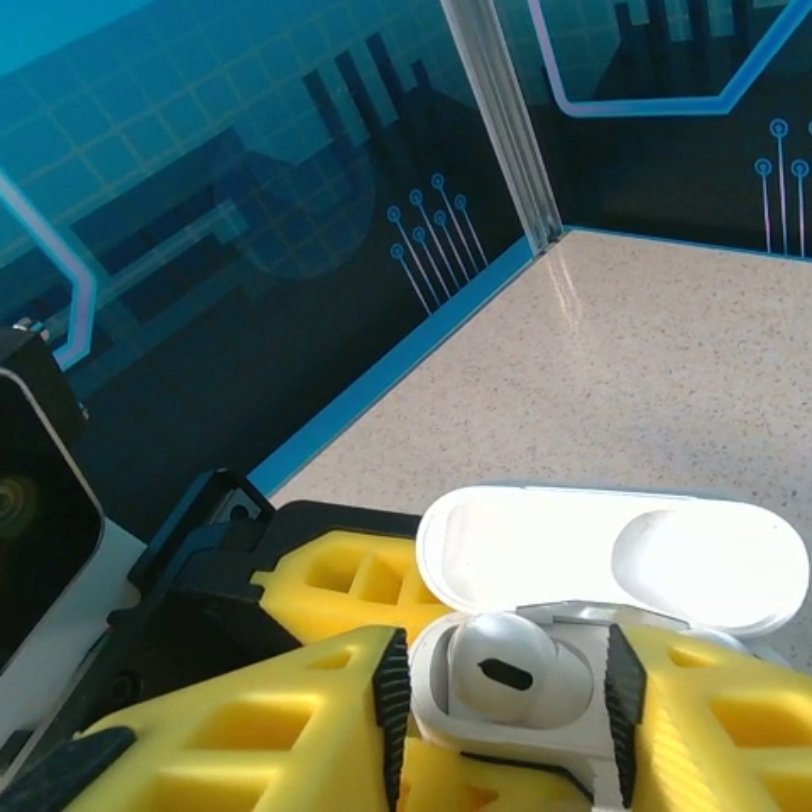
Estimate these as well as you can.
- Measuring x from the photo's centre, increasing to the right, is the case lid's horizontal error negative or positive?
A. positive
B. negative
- A
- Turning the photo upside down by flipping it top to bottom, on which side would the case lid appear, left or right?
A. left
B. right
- B
